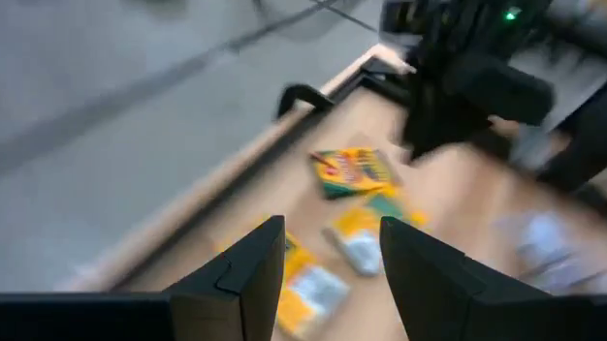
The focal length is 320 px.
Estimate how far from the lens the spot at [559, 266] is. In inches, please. 15.4 in
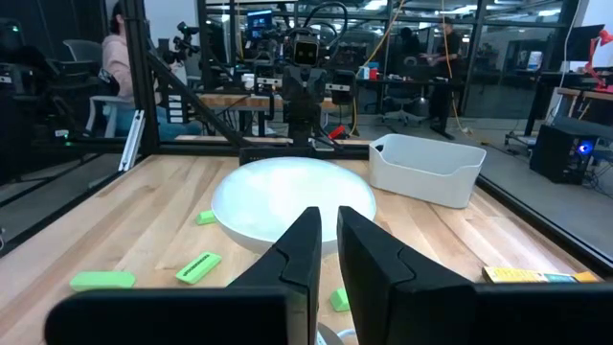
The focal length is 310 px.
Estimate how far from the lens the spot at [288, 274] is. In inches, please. 2.4 in
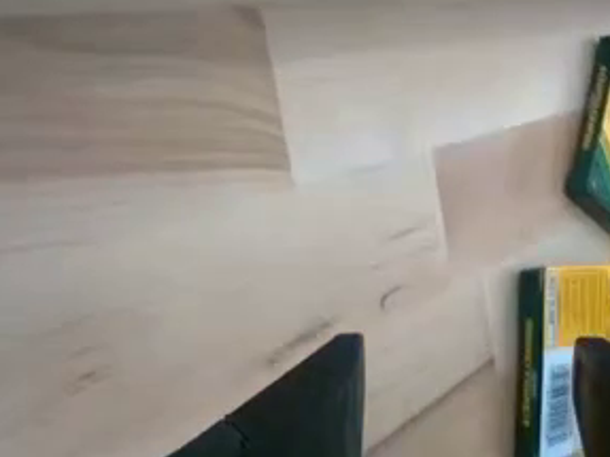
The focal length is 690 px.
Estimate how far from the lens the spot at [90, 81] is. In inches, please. 5.7 in
